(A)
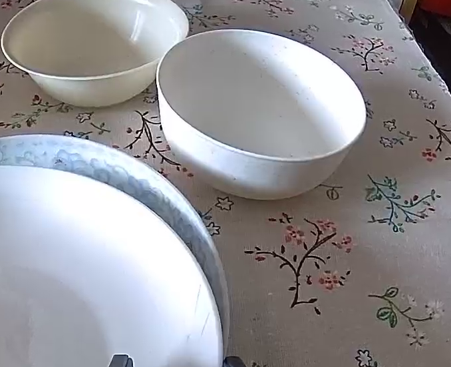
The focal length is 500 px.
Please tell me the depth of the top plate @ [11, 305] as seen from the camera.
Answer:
17.3 centimetres
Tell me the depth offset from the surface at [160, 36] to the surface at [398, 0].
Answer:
20.9 centimetres
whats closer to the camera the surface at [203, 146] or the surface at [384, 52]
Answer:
The surface at [203, 146]
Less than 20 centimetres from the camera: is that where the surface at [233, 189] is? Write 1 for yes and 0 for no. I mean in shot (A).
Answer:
0
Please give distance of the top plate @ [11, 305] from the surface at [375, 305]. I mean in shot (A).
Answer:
16.7 centimetres
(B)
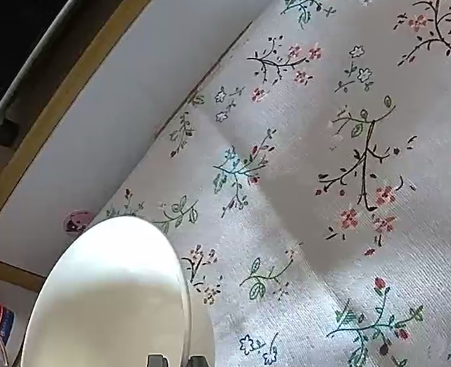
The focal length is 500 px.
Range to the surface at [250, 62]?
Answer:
32.8 centimetres
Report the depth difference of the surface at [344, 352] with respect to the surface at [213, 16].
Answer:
-15.8 centimetres
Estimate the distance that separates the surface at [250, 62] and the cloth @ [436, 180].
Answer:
16.8 centimetres
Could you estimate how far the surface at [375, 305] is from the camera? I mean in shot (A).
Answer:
22.9 centimetres
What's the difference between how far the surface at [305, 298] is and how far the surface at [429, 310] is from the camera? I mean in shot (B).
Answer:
4.1 centimetres
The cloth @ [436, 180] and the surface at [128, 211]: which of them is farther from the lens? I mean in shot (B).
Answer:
The surface at [128, 211]
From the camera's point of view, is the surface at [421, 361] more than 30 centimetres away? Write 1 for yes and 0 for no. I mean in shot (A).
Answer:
0
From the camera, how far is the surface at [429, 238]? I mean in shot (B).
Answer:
19.1 centimetres
